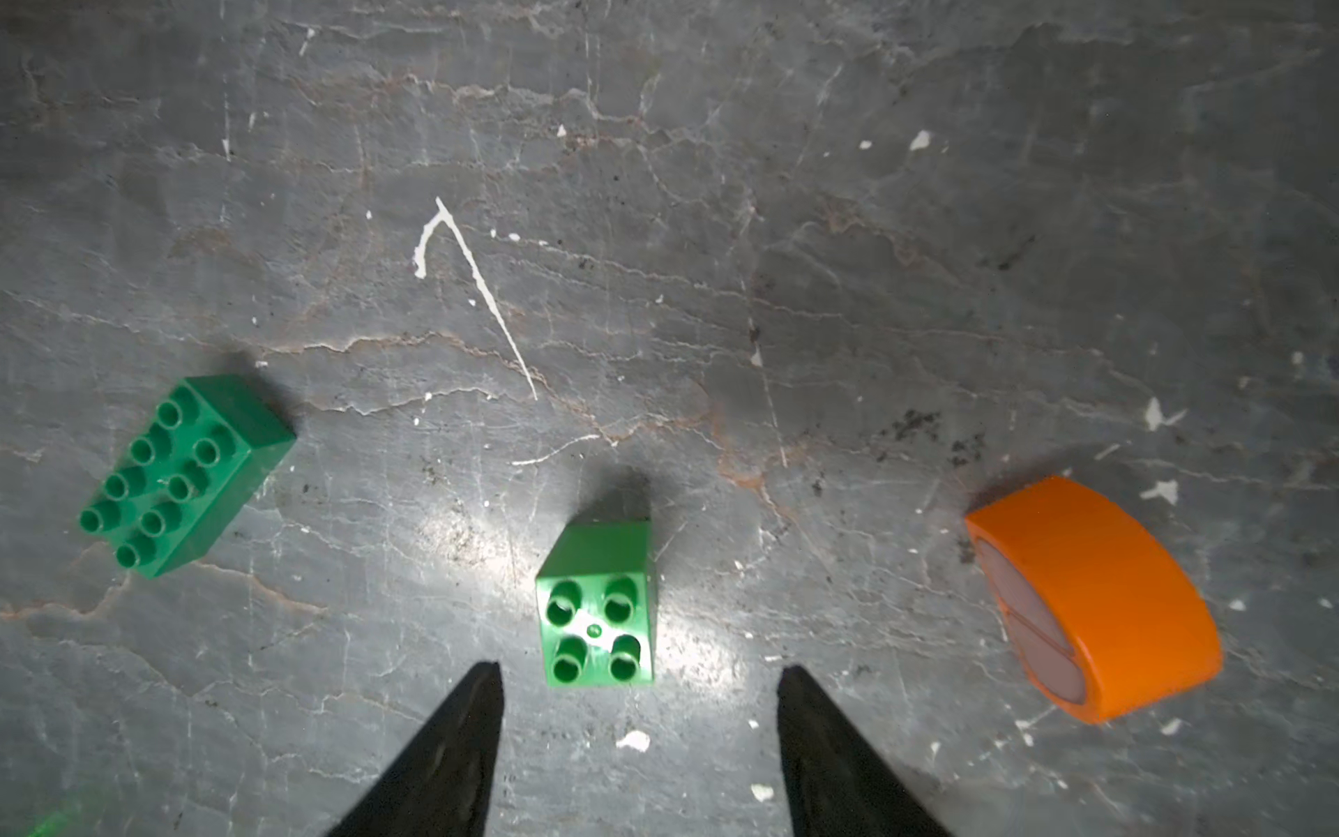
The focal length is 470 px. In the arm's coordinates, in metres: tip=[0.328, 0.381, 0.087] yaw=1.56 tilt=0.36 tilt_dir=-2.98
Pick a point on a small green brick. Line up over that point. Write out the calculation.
Small green brick: pixel (595, 605)
Spot straight below the gripper: (657, 596)
Offset right in the image ≈ -0.018 m
Offset up in the image ≈ -0.003 m
Image right, in the arm's axes = (cos(yaw), sin(yaw)) = (cos(1.56), sin(1.56)) = (0.011, 1.000)
Image up, in the arm's axes = (-sin(yaw), cos(yaw)) = (-1.000, 0.011)
Move = offset right × image right + offset up × image up = -0.018 × (0.011, 1.000) + (-0.003) × (-1.000, 0.011) = (0.003, -0.018) m
Target = tip + move = (0.328, 0.381) + (0.003, -0.018) = (0.331, 0.363) m
Distance to move = √(0.003² + (-0.018)²) = 0.018 m
Lined up before the move (within 0.02 m)? 0.018 < 0.02, so yes
